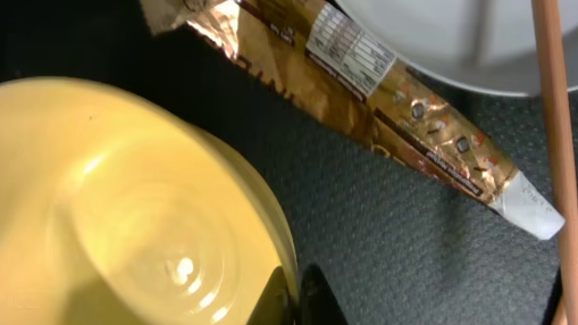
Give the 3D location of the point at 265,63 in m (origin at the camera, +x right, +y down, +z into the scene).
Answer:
(-0.009, -0.039, 0.144)

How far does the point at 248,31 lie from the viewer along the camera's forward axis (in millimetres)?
139

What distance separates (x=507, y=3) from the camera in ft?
0.503

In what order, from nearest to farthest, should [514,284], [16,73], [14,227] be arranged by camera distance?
1. [14,227]
2. [16,73]
3. [514,284]

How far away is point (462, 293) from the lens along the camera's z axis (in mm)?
170

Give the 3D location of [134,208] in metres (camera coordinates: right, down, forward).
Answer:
(-0.058, 0.017, 0.140)

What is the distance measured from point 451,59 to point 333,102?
59 mm

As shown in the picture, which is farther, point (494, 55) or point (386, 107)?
point (494, 55)

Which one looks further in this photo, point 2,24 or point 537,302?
point 537,302

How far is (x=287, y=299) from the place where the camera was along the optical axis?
0.247 ft

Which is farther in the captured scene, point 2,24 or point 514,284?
point 514,284

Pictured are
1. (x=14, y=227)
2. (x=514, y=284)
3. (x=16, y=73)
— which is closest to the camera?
(x=14, y=227)

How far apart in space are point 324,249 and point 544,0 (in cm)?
13.3

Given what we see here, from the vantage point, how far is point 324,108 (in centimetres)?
14.4

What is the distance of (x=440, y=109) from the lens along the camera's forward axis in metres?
0.126

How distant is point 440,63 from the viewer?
0.510 ft

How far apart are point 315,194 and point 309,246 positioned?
0.076 feet

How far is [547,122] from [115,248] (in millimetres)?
170

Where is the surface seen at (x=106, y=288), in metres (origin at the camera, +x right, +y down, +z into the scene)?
(-0.069, 0.048, 0.142)

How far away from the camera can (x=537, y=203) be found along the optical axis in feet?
0.412

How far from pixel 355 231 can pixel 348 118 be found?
0.054m

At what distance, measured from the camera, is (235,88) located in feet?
0.513

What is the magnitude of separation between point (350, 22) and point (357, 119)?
0.035 m
